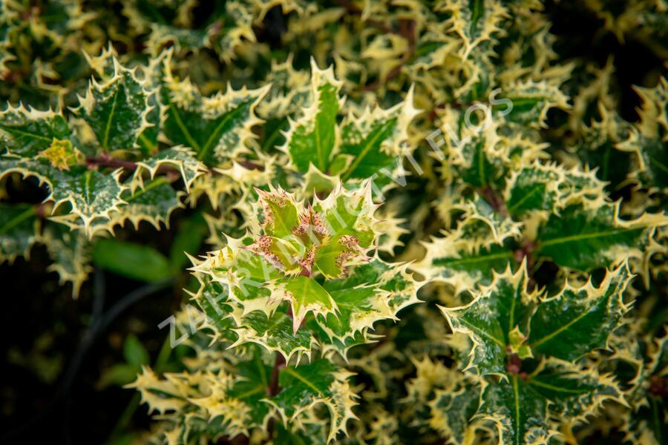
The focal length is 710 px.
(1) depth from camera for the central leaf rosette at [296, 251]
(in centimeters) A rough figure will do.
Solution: 24 cm, roughly.
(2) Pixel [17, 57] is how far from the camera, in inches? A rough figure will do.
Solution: It's 13 in away.
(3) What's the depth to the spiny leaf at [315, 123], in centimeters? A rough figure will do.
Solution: It's roughly 28 cm from the lens.
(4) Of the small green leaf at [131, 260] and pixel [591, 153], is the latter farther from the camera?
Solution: No
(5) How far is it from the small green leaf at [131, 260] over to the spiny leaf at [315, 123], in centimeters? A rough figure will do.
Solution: Approximately 18 cm.
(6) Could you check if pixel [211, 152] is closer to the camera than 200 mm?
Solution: No
